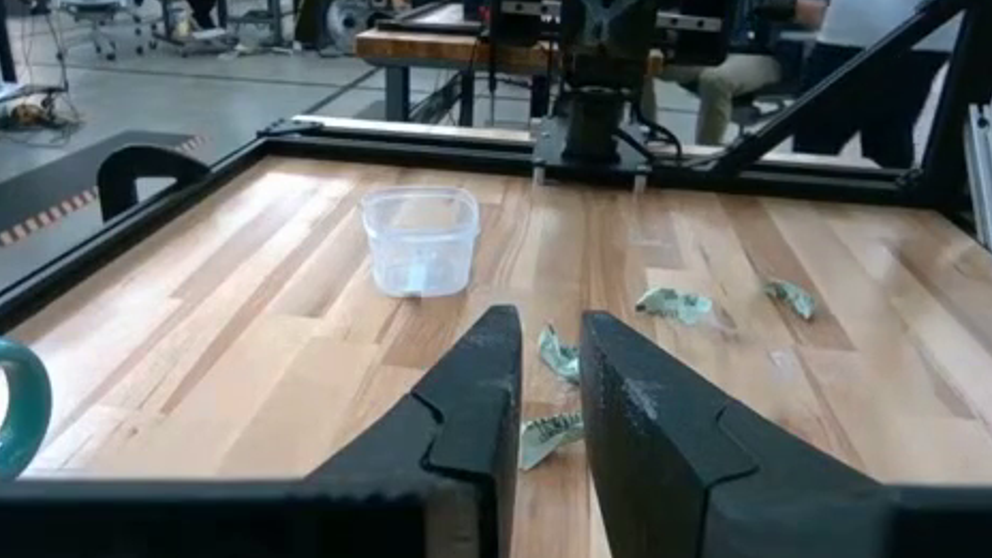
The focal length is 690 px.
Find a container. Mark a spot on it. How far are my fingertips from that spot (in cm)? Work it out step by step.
Where the fingertips would meet: pixel (559, 348), depth ≈ 11.0 cm
Container: pixel (415, 261), depth ≈ 49.0 cm
Forward = object depth − fingertip depth = 49.0 − 11.0 = 38.0 cm
Right of the fingertips ≈ -6.6 cm
Down from the fingertips ≈ 0.5 cm
Distance = √(forward² + right² + down²) = √(38.0² + (-6.6)² + 0.5²) = 38.6 cm
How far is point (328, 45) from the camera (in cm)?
489.3
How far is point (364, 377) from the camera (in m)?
0.409
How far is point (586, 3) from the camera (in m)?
0.514
